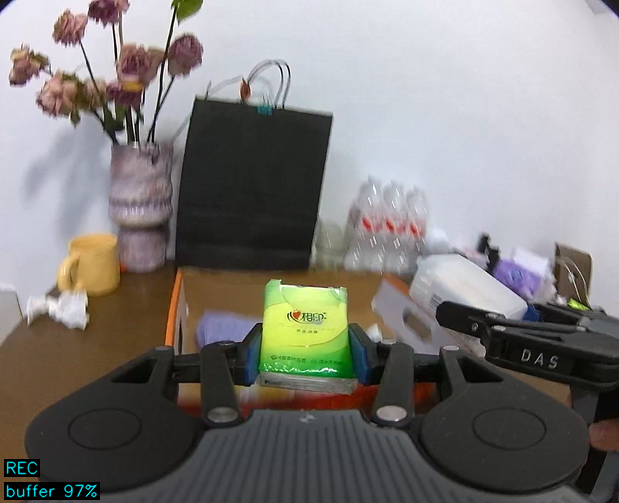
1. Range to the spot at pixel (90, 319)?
I'd say 0.323 m.
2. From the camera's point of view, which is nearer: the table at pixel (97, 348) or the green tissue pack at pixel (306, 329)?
The green tissue pack, I think.
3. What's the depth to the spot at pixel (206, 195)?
I'd say 0.472 m.
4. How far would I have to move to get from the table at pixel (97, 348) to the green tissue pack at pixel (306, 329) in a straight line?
About 0.307 m.
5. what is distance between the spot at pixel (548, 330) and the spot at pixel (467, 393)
0.101 m or so.
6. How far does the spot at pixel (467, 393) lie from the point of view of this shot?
I'd say 0.062 m.
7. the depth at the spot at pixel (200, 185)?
0.463 m from the camera.
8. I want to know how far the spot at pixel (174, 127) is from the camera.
The spot at pixel (174, 127) sits about 0.510 m away.
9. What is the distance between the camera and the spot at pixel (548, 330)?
Roughly 0.112 m.
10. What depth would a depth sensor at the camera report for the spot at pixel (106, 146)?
It's roughly 0.482 m from the lens.
